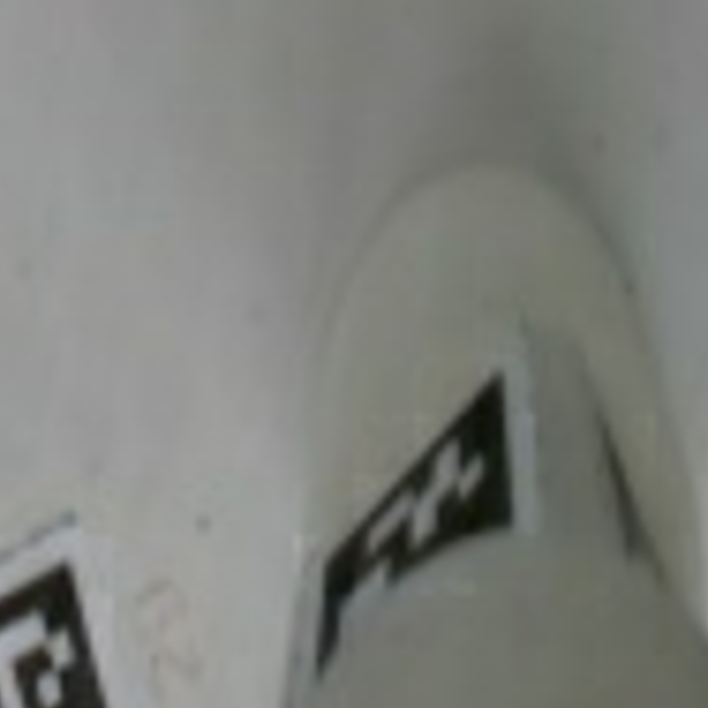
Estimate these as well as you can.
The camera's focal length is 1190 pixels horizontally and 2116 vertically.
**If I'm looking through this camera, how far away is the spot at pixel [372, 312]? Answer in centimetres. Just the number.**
13.5

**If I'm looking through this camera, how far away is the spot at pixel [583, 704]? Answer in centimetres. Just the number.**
7.3

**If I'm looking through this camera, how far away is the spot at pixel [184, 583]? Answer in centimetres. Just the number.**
15.0

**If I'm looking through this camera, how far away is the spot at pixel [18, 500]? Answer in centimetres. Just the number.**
14.9

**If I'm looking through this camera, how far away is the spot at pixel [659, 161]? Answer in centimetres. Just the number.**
13.7

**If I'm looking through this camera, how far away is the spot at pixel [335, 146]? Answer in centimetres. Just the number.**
13.9

